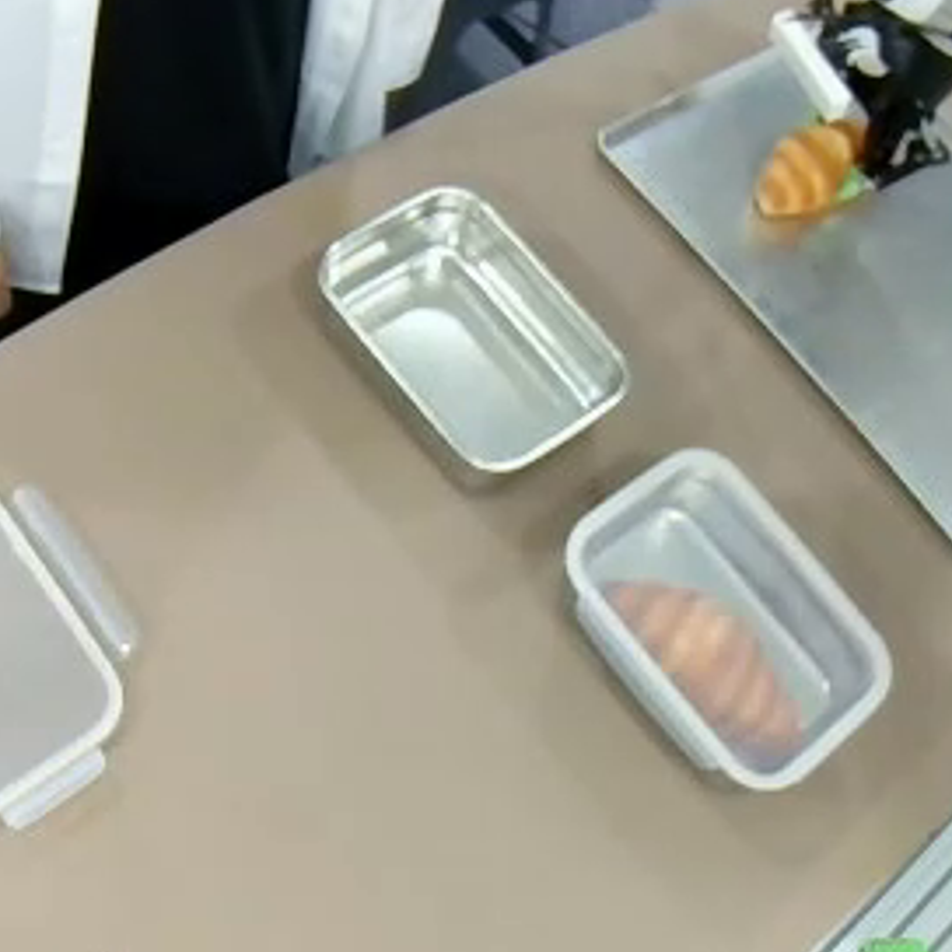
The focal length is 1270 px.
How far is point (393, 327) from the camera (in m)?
0.799
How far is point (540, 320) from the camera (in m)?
0.796
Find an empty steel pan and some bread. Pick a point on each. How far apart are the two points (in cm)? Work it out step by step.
Empty steel pan: pixel (467, 334), depth ≈ 80.8 cm
Bread: pixel (806, 169), depth ≈ 86.7 cm
Gap across the image ≈ 28.6 cm
Depth gap = 86.7 − 80.8 = 5.9 cm
Total distance = √(gap across the image² + depth gap²) = √(28.6² + 5.9²) = 29.2 cm
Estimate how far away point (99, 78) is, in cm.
69.8
